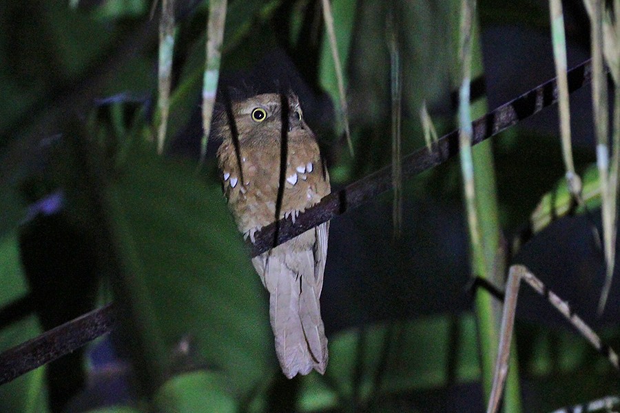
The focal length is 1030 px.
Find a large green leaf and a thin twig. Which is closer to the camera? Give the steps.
Large green leaf: pixel (197, 269), depth ≈ 70.2 cm
Thin twig: pixel (419, 162), depth ≈ 81.3 cm
Depths: 70.2 < 81.3
Closer: large green leaf
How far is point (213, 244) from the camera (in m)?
0.73
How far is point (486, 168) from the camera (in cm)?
97.5
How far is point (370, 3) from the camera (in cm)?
101.7
